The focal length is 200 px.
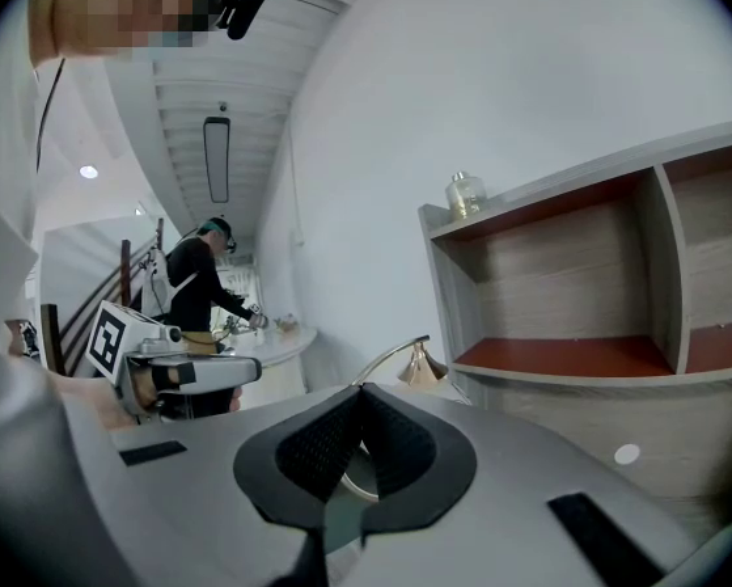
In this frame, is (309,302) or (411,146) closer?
(411,146)

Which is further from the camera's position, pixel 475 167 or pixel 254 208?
pixel 254 208

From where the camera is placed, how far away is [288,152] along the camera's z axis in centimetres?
138.0

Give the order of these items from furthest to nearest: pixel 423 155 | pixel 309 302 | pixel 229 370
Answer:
pixel 309 302
pixel 423 155
pixel 229 370

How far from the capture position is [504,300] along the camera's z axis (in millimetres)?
322

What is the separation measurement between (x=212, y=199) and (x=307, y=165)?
171.0 cm

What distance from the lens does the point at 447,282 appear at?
1.040ft

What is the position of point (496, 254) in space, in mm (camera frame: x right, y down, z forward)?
(242, -70, 320)

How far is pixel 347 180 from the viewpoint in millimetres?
716

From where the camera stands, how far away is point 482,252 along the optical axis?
0.34m

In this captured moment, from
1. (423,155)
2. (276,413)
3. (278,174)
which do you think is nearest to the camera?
(276,413)

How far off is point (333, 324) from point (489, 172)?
0.88m

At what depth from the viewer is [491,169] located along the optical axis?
303 mm

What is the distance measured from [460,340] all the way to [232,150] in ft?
8.60

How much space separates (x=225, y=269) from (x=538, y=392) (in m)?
5.32

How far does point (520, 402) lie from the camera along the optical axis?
0.987ft

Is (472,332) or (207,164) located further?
(207,164)

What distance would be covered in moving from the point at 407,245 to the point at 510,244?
10.49 inches

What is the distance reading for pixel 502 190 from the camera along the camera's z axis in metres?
0.29

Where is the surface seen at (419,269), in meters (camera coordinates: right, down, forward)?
(0.138, -0.062, 0.495)

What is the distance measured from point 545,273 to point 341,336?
0.83m

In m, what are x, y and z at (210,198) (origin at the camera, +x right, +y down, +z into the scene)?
(-2.301, -1.363, 2.295)

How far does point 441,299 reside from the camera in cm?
30.7
